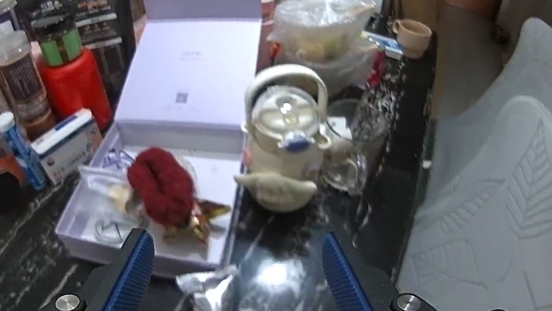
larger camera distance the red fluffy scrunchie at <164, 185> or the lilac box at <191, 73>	The lilac box.
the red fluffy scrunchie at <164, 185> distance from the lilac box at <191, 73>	235 millimeters.
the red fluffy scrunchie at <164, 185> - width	62 millimeters.
